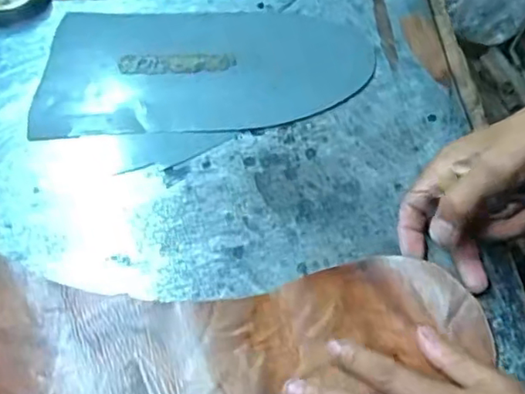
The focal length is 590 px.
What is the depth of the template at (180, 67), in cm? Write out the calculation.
Endpoints: (43, 73), (374, 73)
Real size: about 31.4 cm
Apparent size = 374 - 43 = 331 px
Distance = focal length * real size / apparent size = 590 * 31.4 / 331 = 56.0 cm
